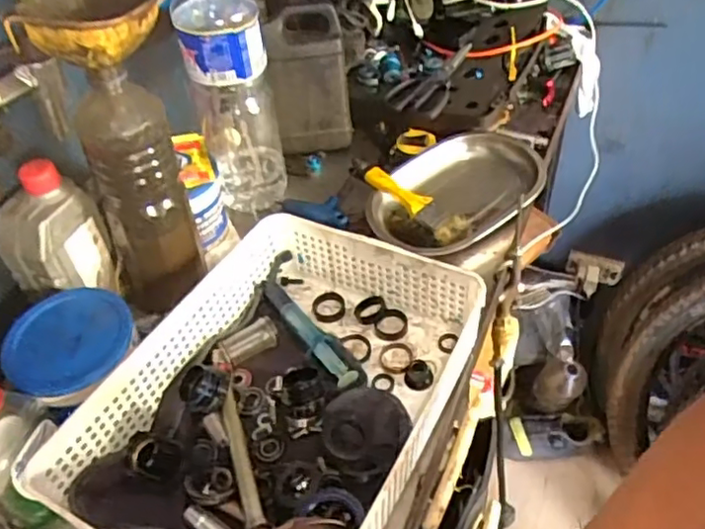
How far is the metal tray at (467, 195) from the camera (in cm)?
76.7
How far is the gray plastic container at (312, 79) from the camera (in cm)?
82.0
